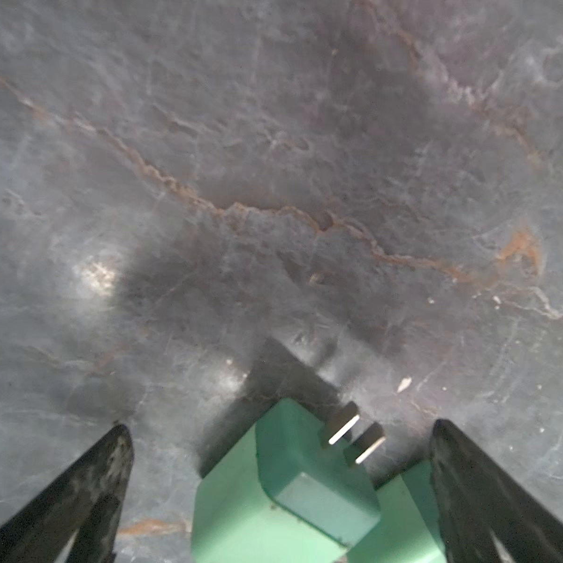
<question>Robot: what's my move to the mint green plug located at (275, 488) in my own frame, on all axes? Round it.</question>
<answer>right by 0 centimetres; down by 0 centimetres; back by 1 centimetre</answer>
